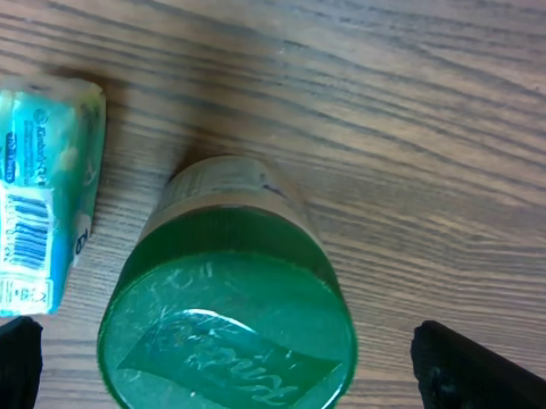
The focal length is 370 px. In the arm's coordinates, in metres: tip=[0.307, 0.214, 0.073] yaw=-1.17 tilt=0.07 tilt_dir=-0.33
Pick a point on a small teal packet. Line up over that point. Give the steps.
Small teal packet: at (29, 227)
Going straight down, the gripper lands at: (235, 338)
Error right in the image ≈ -0.064 m
Error up in the image ≈ 0.017 m
Image right, in the arm's axes = (cos(yaw), sin(yaw)) = (cos(-1.17), sin(-1.17)) = (0.390, -0.921)
Image up, in the arm's axes = (-sin(yaw), cos(yaw)) = (0.921, 0.390)
Move = error right · image right + error up · image up = -0.064 · (0.390, -0.921) + 0.017 · (0.921, 0.390) = (-0.009, 0.066) m
Goal = tip + move = (0.307, 0.214) + (-0.009, 0.066) = (0.298, 0.280) m
Distance to move = √((-0.009)² + 0.066²) = 0.067 m
Lined up before moving (within 0.02 m)? 0.067 ≥ 0.02, so no
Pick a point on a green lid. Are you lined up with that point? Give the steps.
Green lid: at (223, 330)
Going straight down, the gripper lands at: (235, 338)
Error right in the image ≈ -0.003 m
Error up in the image ≈ 0.006 m
Image right, in the arm's axes = (cos(yaw), sin(yaw)) = (cos(-1.17), sin(-1.17)) = (0.390, -0.921)
Image up, in the arm's axes = (-sin(yaw), cos(yaw)) = (0.921, 0.390)
Move = error right · image right + error up · image up = -0.003 · (0.390, -0.921) + 0.006 · (0.921, 0.390) = (0.004, 0.005) m
Goal = tip + move = (0.307, 0.214) + (0.004, 0.005) = (0.311, 0.219) m
Distance to move = √(0.004² + 0.005²) = 0.006 m
Lined up (within 0.02 m)? 0.006 < 0.02, so yes
